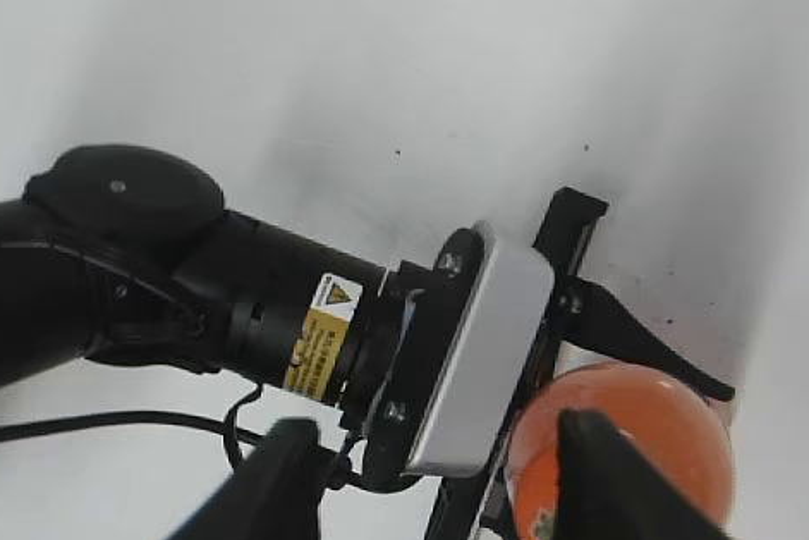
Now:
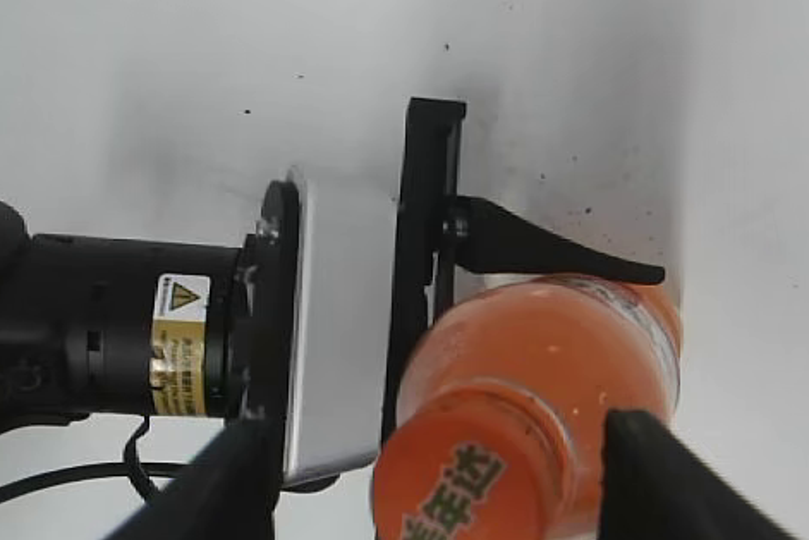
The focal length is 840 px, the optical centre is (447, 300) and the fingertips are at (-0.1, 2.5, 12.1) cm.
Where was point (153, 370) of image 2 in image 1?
[296, 349]
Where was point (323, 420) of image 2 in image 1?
[451, 429]
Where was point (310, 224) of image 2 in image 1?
[488, 271]
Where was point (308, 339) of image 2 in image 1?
[458, 362]
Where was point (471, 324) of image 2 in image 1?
[592, 387]
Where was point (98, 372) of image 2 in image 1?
[253, 338]
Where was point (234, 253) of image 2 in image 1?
[383, 272]
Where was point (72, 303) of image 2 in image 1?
[250, 275]
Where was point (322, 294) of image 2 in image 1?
[480, 327]
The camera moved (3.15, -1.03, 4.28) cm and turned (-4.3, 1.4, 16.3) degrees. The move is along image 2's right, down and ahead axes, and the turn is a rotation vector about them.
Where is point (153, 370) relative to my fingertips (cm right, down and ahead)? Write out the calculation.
Same point in image 1: (296, 349)
Lens distortion: small
Without the rotation = (296, 349) rotated by (4.3, -1.4, -16.3) degrees = (287, 330)
Shift in x = 287 - 153 = 134 px
Pixels from centre = 287 - 447 = -160 px
Depth = (focal length * move right - pixels from centre * move ahead) / shift = (840 * 3.15 - (-160) * 4.28) / 134 = (2646 - (-684.8)) / 134 = 3330.8 / 134 = 24.9 cm
Right of the camera = (x - centre x) * depth / focal length = (153 - 447) * 24.9 / 840 = -8.7 cm
Down from the camera = (y - centre y) * depth / focal length = (370 - 300) * 24.9 / 840 = 2.1 cm
Offset = (right, down, depth) - fingertips = (-8.7, 2.1, 24.9) - (-0.1, 2.5, 12.1) = (-8.6, -0.4, 12.8) cm
If I closed now, would that point be between the fingertips? no
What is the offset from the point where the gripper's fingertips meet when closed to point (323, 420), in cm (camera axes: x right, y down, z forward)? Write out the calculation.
Same point in image 1: (451, 429)
Lens distortion: small
Without the rotation = (451, 429) rotated by (4.3, -1.4, -16.3) degrees = (458, 363)
Shift in x = 458 - 323 = 135 px
Pixels from centre = 458 - 447 = 11 px
Depth = (focal length * move right - pixels from centre * move ahead) / shift = (840 * 3.15 - 11 * 4.28) / 135 = (2646 - 47.08) / 135 = 2598.92 / 135 = 19.3 cm
Right of the camera = (x - centre x) * depth / focal length = (323 - 447) * 19.3 / 840 = -2.8 cm
Down from the camera = (y - centre y) * depth / focal length = (420 - 300) * 19.3 / 840 = 2.8 cm
Offset = (right, down, depth) - fingertips = (-2.8, 2.8, 19.3) - (-0.1, 2.5, 12.1) = (-2.7, 0.3, 7.2) cm
If I closed now, would that point be between the fingertips? no
